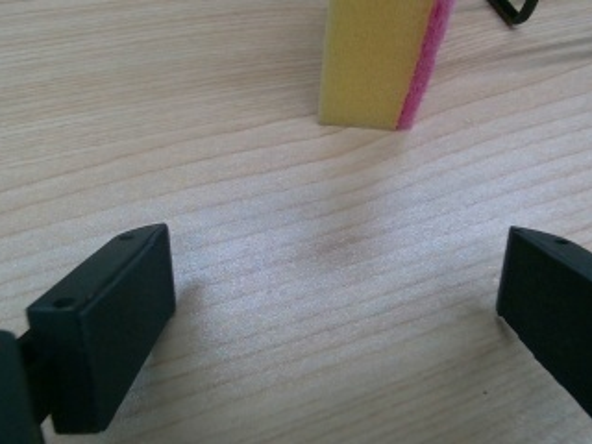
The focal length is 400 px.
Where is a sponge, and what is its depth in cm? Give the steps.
Pixel: (383, 32)
Edges: (325, 57), (434, 65)
Span in the image = √((434 - 325)² + (65 - 57)²) = 109 px
Physical span ≈ 3.0 cm
Depth = focal length × physical span / span in the image = 400 × 3.0 / 109 = 11.0 cm
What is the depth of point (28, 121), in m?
0.131
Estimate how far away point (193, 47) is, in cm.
15.0
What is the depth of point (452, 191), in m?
0.121
